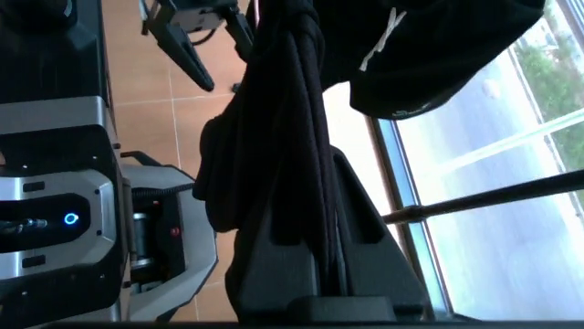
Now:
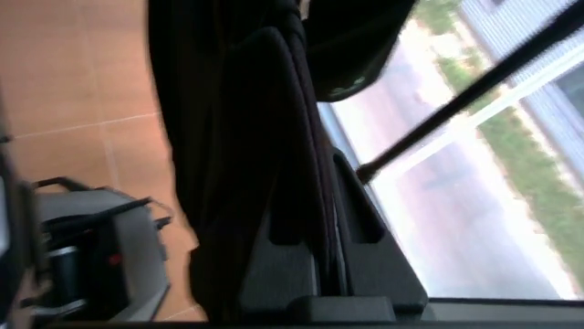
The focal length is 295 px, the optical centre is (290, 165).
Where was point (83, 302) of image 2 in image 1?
[150, 261]
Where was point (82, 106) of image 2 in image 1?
[157, 82]
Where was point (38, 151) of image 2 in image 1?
[119, 120]
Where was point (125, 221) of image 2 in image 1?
[186, 199]
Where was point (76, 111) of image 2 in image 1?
[152, 87]
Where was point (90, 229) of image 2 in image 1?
[158, 201]
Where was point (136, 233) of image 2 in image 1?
[195, 210]
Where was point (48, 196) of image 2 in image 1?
[128, 167]
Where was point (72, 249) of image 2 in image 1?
[142, 215]
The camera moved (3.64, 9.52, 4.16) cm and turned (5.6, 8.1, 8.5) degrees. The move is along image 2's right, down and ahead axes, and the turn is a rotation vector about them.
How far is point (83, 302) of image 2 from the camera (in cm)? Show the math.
In image 1: (150, 261)
Lens distortion: small
Without the rotation = (150, 261) rotated by (-5.6, -8.1, -8.5) degrees = (108, 329)
Shift in y = 329 - 302 = 27 px
Pixels from centre = 329 - 165 = 164 px
Depth = (focal length * move down - pixels from centre * move ahead) / shift = (295 * 9.52 - 164 * 4.16) / 27 = (2808.4 - 682.24) / 27 = 2126.16 / 27 = 78.7 cm
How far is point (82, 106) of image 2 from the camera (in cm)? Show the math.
In image 1: (157, 82)
Lens distortion: small
Without the rotation = (157, 82) rotated by (-5.6, -8.1, -8.5) degrees = (97, 132)
Shift in y = 132 - 106 = 26 px
Pixels from centre = 132 - 165 = -33 px
Depth = (focal length * move down - pixels from centre * move ahead) / shift = (295 * 9.52 - (-33) * 4.16) / 26 = (2808.4 - (-137.28)) / 26 = 2945.68 / 26 = 113.3 cm
